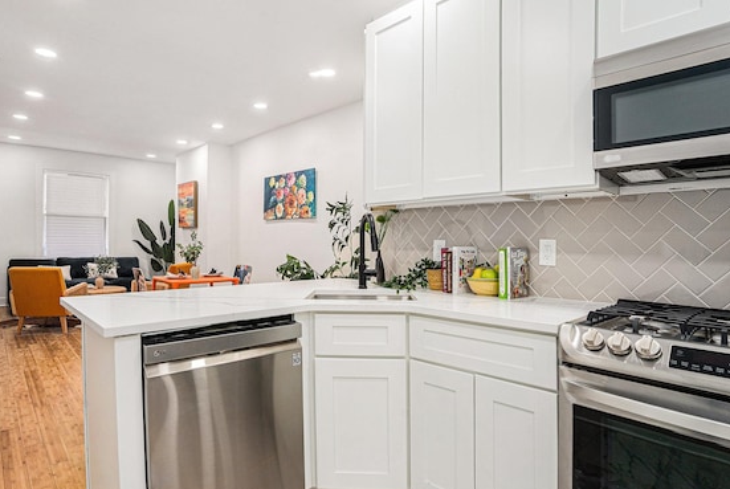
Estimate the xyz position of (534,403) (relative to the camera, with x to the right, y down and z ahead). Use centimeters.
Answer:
(58, 54, 155)

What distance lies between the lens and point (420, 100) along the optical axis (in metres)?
2.30

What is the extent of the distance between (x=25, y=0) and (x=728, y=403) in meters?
3.88

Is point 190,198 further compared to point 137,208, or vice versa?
point 137,208

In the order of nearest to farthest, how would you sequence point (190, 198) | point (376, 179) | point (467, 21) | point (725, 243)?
point (725, 243) < point (467, 21) < point (376, 179) < point (190, 198)

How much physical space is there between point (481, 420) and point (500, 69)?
1451 mm

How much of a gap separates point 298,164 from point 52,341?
3.47 m

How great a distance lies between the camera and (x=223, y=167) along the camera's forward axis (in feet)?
22.1

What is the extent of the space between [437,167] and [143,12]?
218cm

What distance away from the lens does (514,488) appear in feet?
5.27

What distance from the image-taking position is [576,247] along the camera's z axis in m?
2.07

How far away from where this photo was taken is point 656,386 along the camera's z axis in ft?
4.14

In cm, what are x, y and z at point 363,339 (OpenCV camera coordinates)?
(-1, 41, 194)

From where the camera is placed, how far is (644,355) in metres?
1.26

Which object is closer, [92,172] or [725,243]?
[725,243]

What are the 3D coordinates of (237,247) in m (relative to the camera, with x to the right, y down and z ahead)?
(-1.90, 0.04, 6.68)

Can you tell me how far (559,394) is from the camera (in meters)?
1.49

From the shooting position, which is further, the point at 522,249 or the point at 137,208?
the point at 137,208

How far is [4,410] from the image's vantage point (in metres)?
3.03

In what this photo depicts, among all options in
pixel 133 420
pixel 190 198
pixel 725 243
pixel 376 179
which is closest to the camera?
pixel 133 420

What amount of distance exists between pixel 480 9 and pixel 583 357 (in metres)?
1.54

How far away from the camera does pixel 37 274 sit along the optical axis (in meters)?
5.23

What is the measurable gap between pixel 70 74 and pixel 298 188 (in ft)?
8.07
